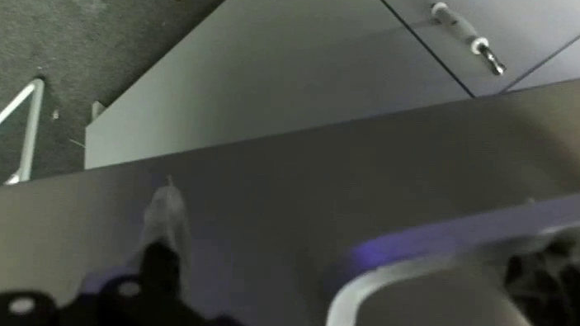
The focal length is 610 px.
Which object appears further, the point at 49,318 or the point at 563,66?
the point at 563,66

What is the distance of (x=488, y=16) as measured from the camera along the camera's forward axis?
69.5 centimetres

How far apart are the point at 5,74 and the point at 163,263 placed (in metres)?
1.264

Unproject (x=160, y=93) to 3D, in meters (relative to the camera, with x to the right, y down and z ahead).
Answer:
(-0.240, -0.128, 1.103)

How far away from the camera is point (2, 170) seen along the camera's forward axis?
135.2 cm

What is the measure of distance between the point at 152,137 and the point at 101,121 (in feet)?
0.743

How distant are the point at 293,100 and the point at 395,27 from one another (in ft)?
0.528

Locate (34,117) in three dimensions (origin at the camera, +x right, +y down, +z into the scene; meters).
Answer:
(-0.489, -0.088, 1.116)

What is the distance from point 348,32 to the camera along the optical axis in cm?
84.8

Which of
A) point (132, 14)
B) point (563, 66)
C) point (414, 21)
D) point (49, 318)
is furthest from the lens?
point (132, 14)

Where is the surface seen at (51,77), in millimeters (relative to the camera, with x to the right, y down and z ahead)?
(-514, -186, 1263)

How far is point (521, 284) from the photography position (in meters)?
0.161

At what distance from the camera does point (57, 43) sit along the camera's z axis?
48.12 inches

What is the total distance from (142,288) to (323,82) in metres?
0.721

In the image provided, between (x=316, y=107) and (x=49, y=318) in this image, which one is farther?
(x=316, y=107)

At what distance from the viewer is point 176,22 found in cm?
126.0

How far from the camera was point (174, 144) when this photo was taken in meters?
0.965

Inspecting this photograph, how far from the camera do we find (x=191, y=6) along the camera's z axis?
4.086ft

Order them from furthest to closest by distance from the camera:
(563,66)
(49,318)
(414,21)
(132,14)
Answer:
(132,14) → (414,21) → (563,66) → (49,318)

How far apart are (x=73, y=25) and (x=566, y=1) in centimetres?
92.2

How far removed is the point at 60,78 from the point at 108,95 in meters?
0.108

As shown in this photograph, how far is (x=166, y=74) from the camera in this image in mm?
1136
